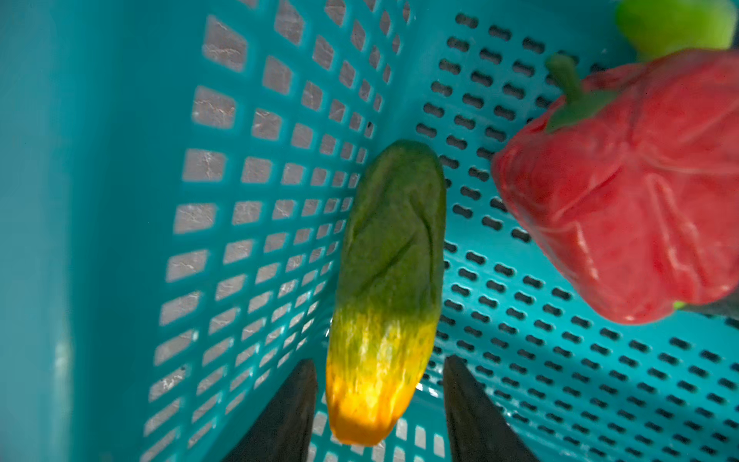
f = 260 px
Query: Looking at this photo, what's the depth of point (336,361)?
Result: 10.4 cm
Query: How much deeper does point (535,420) sit in the image than point (520,119)?
Result: 3.0 cm
Query: Given point (672,338) and point (333,152), return the one farther from the camera.
Result: point (672,338)
Query: Range to the teal basket at pixel (540,343)?
Result: 13.9 cm
